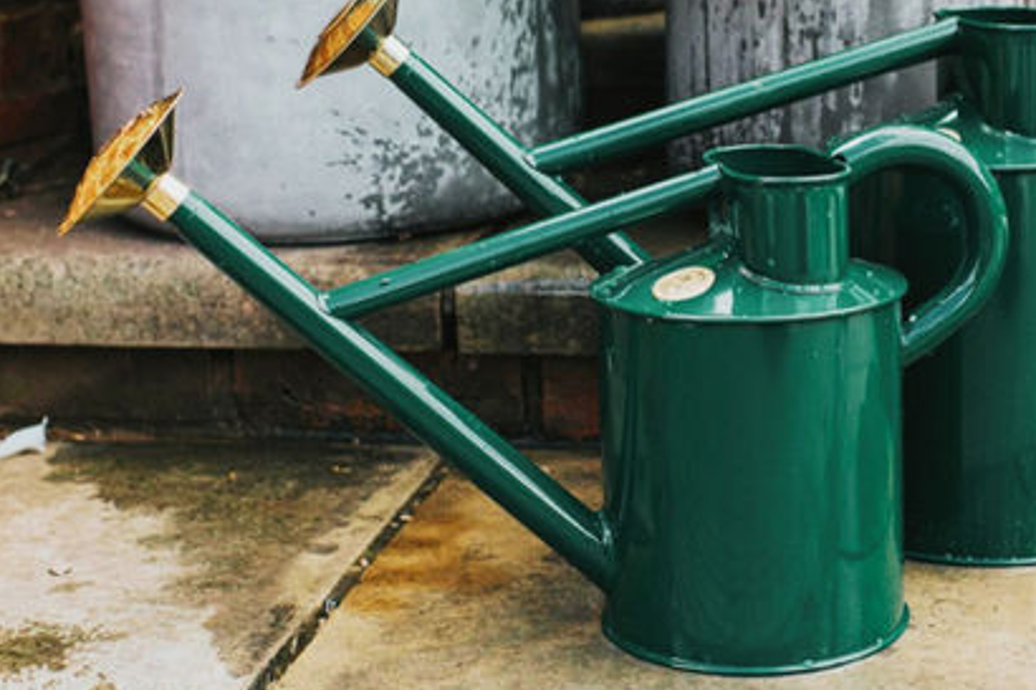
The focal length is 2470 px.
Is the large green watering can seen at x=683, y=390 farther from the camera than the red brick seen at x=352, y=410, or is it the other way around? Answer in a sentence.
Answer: It would be the red brick.
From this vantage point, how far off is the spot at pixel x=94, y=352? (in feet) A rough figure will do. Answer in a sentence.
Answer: I'd estimate 6 feet.
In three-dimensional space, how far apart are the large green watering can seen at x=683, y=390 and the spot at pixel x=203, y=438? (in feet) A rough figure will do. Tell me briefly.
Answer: Somewhere around 2 feet.
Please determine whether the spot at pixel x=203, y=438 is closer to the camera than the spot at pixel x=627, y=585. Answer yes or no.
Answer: no
